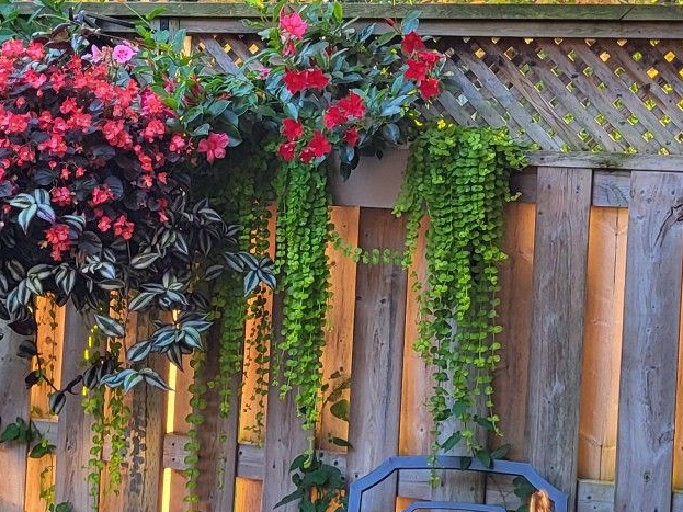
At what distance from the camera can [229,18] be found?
10.2 feet

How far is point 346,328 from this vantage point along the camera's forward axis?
123 inches

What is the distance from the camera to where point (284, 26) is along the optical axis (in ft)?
9.51

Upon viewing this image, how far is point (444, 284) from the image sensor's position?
9.44ft

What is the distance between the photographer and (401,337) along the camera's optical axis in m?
3.06

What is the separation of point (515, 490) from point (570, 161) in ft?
2.36

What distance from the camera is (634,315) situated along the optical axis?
2.89 m

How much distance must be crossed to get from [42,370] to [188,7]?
95cm

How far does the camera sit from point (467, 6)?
295 cm

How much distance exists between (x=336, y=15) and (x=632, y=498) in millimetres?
1194

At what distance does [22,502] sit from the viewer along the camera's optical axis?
10.9 ft

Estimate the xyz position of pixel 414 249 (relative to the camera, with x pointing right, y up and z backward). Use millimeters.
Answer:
(158, 16, -2978)

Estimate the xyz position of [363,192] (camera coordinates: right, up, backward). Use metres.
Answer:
(0.05, 0.14, -2.96)

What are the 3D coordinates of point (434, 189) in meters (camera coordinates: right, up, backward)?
(0.19, 0.14, -2.88)

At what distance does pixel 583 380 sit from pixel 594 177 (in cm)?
44

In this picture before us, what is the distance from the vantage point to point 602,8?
2.86 metres

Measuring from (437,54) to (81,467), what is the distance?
4.29ft

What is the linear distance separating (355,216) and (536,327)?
467 millimetres
